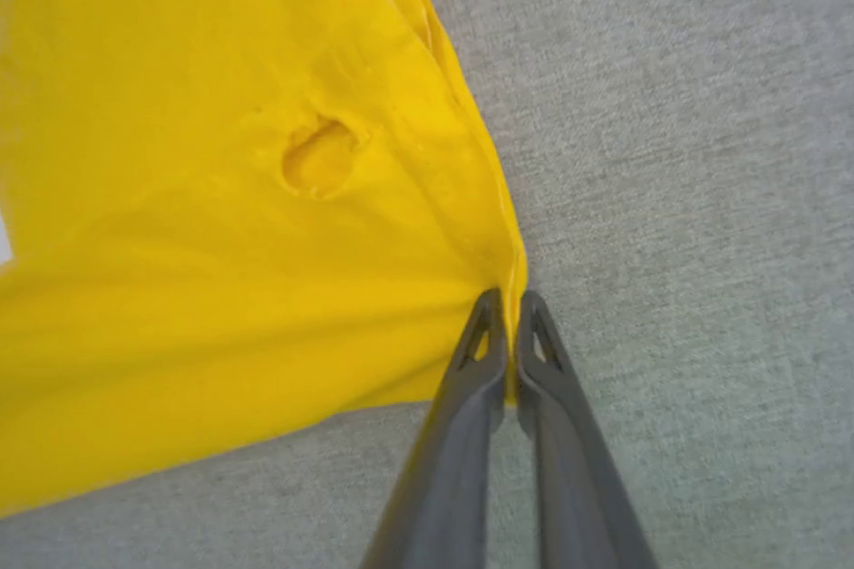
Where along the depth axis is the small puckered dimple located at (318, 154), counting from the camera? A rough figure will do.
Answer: 0.10 m
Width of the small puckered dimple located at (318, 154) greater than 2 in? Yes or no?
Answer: no
